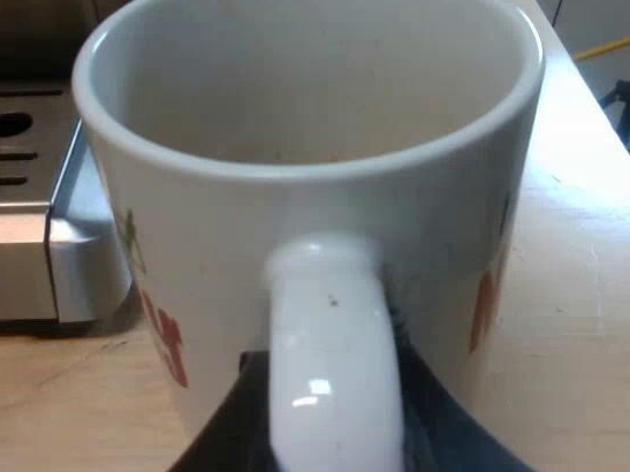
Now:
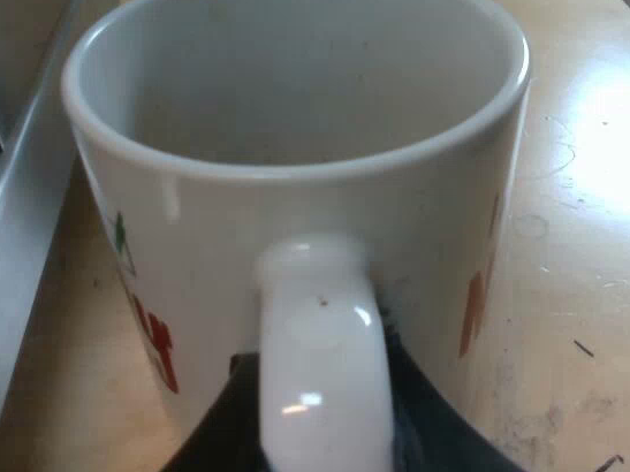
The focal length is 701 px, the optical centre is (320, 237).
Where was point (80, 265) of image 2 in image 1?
hidden
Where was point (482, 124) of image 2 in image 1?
moved
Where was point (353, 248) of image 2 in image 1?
moved
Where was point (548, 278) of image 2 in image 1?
hidden
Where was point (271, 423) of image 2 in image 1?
moved
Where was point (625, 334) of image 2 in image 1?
hidden
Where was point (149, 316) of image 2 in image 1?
on the gripper
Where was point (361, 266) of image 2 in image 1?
moved
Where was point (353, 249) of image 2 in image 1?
moved
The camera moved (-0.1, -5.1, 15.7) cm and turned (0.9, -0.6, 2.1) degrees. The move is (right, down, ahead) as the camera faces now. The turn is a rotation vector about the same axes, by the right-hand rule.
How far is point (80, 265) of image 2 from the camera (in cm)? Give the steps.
In image 1: hidden, so can't triangulate
Depth ≈ 23.5 cm
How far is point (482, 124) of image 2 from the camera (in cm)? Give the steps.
In image 1: it moved, so can't triangulate
Depth ≈ 10.8 cm
